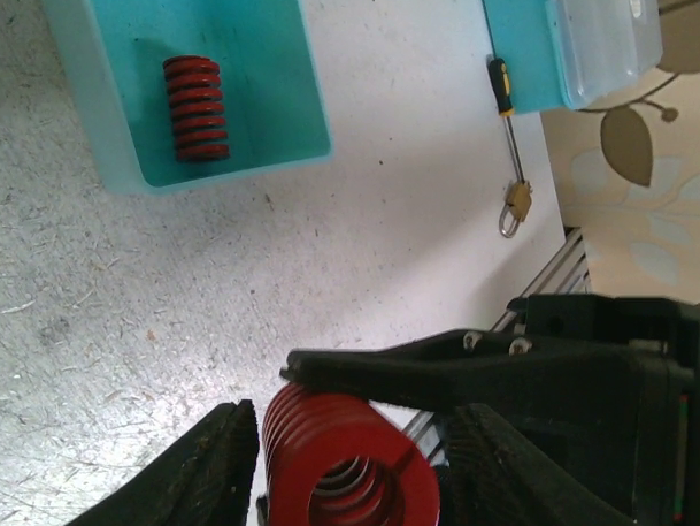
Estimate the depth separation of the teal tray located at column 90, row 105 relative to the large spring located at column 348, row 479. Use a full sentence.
Along the optical axis, the teal tray located at column 90, row 105 is offset behind the large spring located at column 348, row 479 by 0.113 m.
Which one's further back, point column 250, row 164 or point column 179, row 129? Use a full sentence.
Looking at point column 250, row 164 and point column 179, row 129, the one further back is point column 250, row 164.
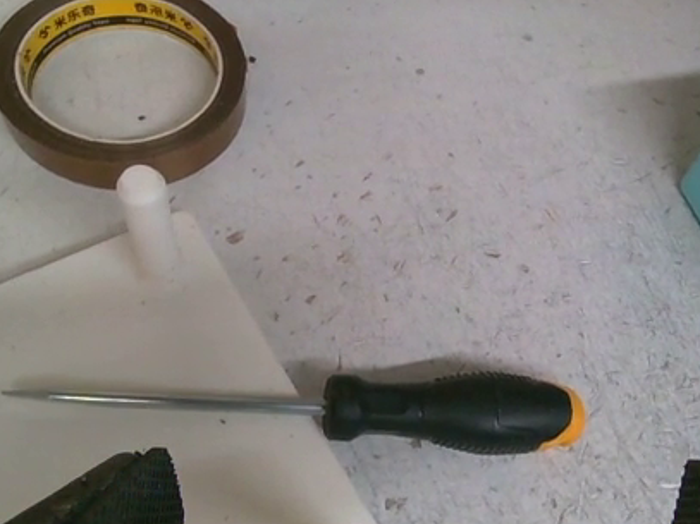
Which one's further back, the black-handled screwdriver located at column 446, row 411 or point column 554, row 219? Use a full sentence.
Looking at the black-handled screwdriver located at column 446, row 411 and point column 554, row 219, the one further back is point column 554, row 219.
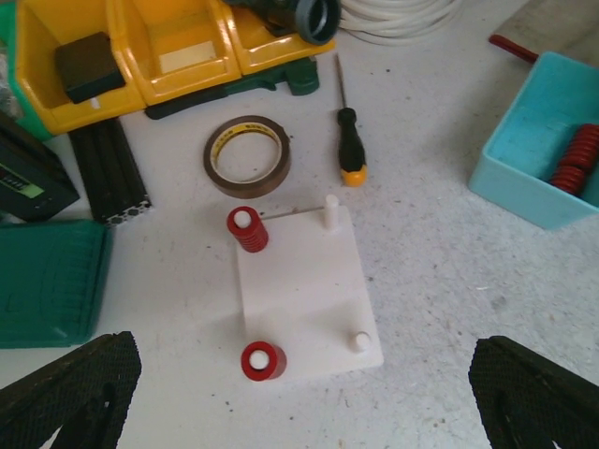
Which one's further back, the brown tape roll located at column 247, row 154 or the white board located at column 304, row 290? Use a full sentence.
Looking at the brown tape roll located at column 247, row 154 and the white board located at column 304, row 290, the one further back is the brown tape roll.
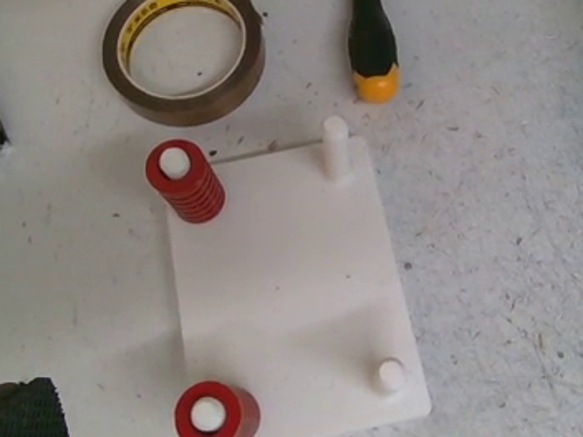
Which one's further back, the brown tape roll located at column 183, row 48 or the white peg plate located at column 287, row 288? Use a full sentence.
Looking at the brown tape roll located at column 183, row 48 and the white peg plate located at column 287, row 288, the one further back is the brown tape roll.
